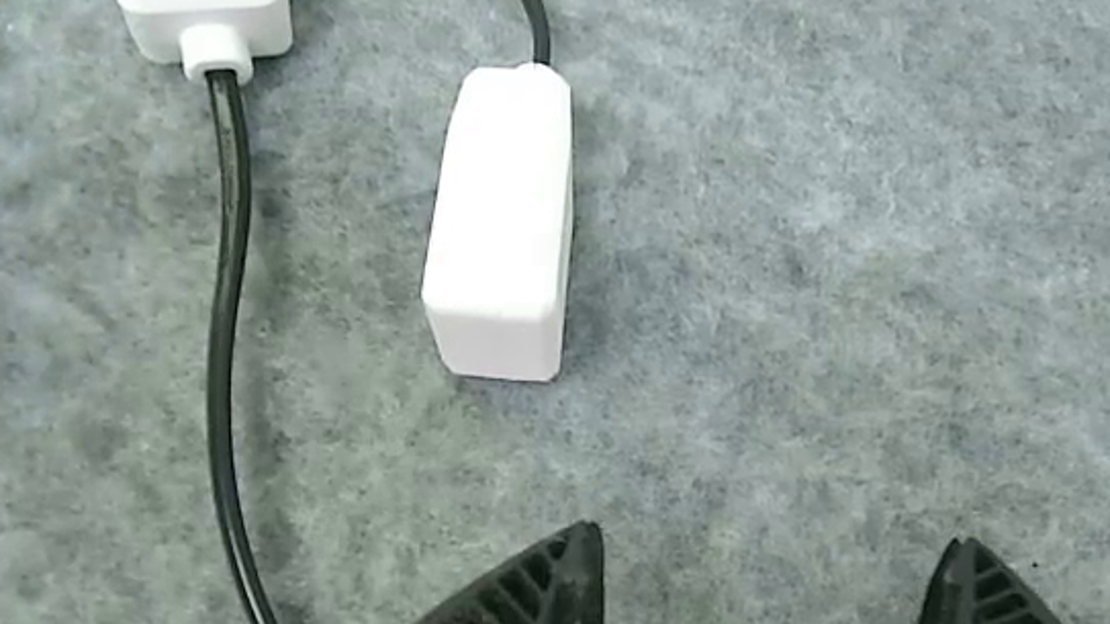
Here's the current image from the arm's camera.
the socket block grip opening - 2 cm.
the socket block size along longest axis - 6 cm.
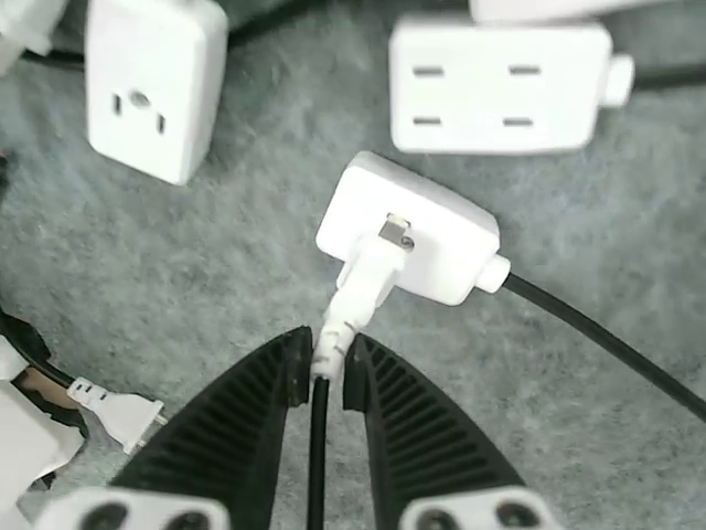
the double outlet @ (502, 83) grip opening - 3 cm.
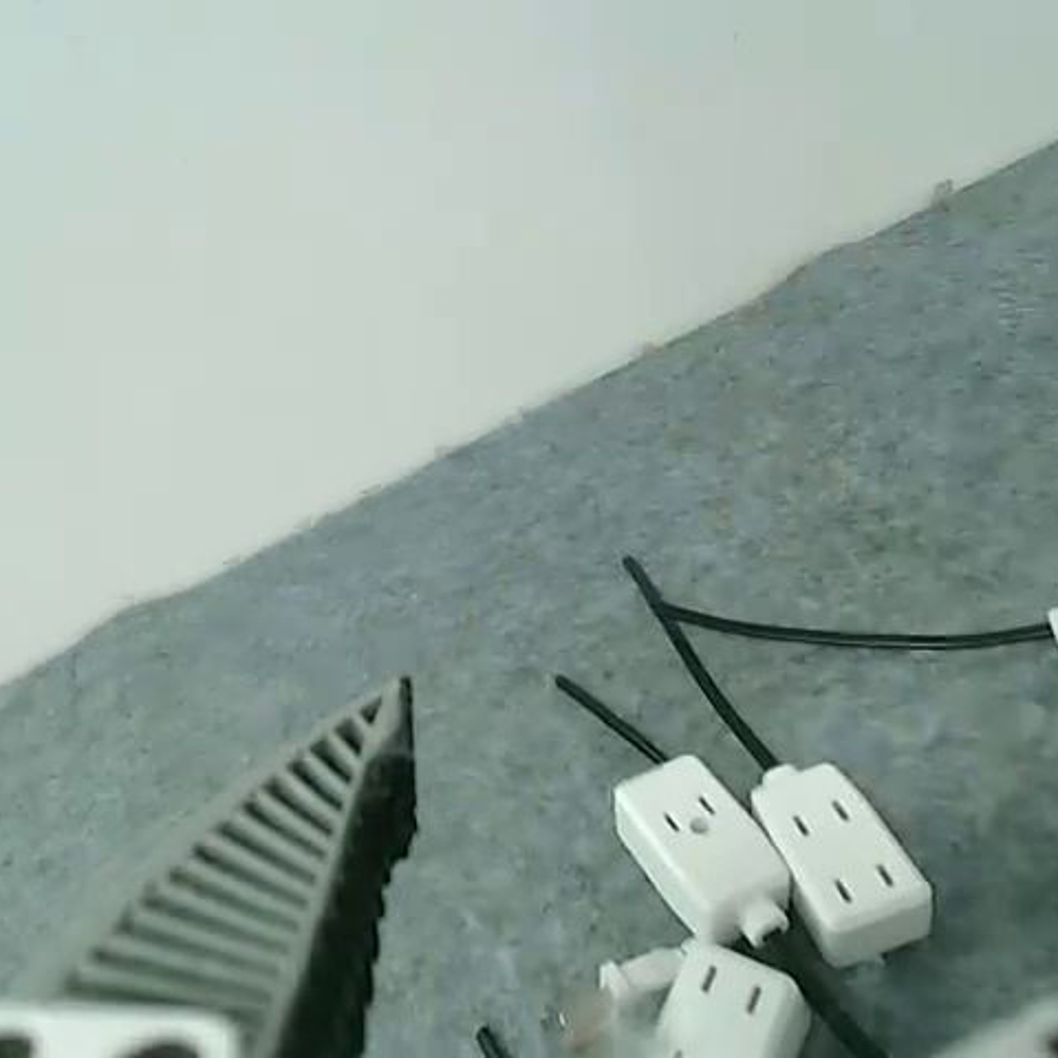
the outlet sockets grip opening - 3 cm.
